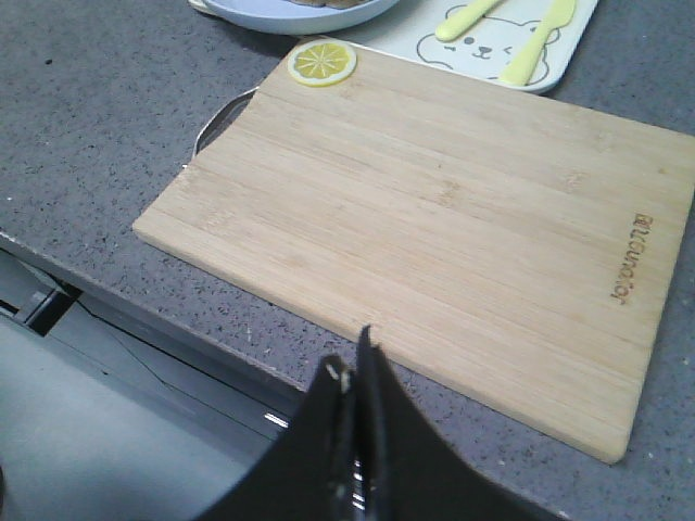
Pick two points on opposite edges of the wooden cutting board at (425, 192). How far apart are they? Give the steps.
True size ≈ 32.0 cm
Edges: (247, 108), (661, 305)
Size in the image = √((661 - 247)² + (305 - 108)²) = 458 px
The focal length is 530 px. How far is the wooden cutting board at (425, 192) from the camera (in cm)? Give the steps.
Depth = focal length × true size / size in the image = 530 × 32.0 / 458 = 37.0 cm
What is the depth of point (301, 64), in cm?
45.1
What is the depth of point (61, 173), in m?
0.43
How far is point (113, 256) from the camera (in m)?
0.38
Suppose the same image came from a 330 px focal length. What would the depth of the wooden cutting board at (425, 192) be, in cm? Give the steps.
Depth = focal length × true size / size in the image = 330 × 32.0 / 458 = 23.1 cm
